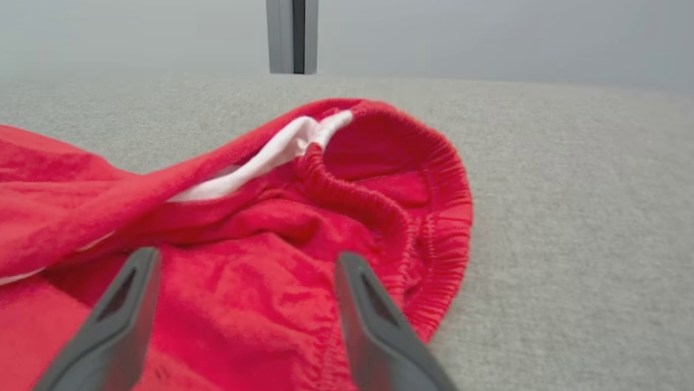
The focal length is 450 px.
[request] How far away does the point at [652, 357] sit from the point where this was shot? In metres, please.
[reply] 0.162 metres
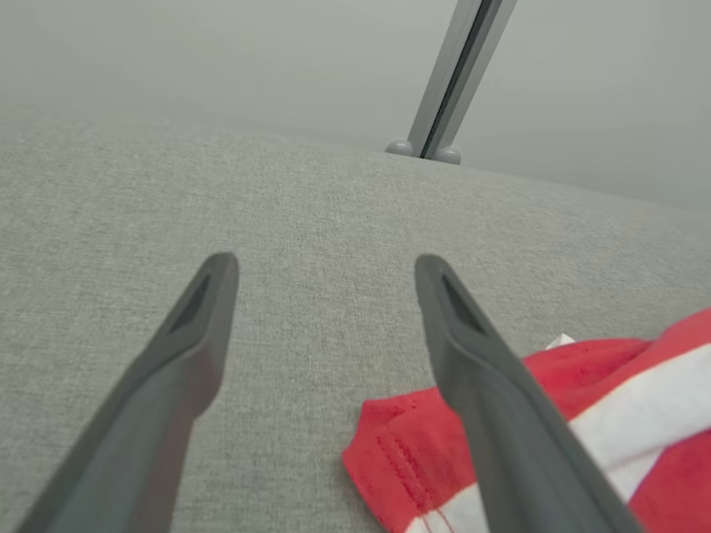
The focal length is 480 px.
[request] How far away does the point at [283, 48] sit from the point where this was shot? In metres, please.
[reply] 0.577 metres
